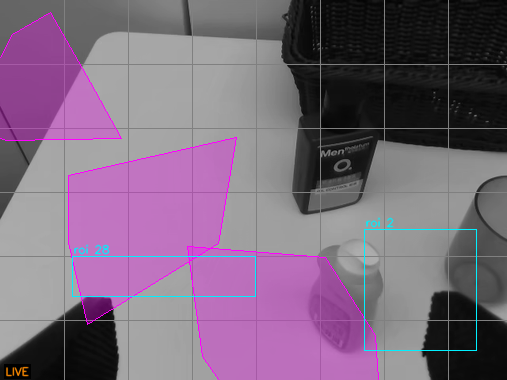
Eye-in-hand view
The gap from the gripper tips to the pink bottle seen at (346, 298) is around 22.7 centimeters.
